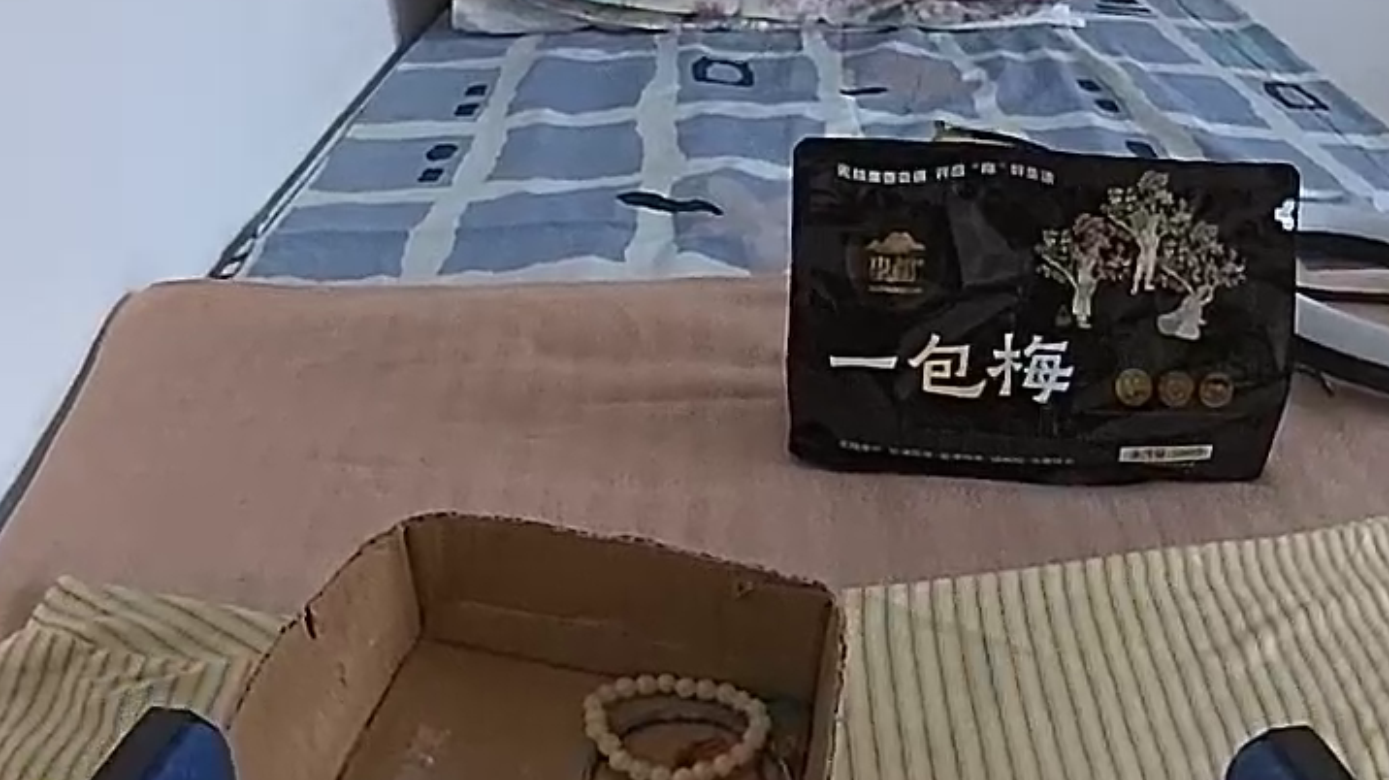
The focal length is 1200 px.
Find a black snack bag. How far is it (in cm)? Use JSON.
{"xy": [1007, 307], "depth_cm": 52.3}
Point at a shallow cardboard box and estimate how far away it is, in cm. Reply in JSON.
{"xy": [416, 718], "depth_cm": 40.9}
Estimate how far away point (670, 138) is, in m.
0.937
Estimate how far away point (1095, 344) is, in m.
0.524
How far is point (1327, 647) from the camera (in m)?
0.438
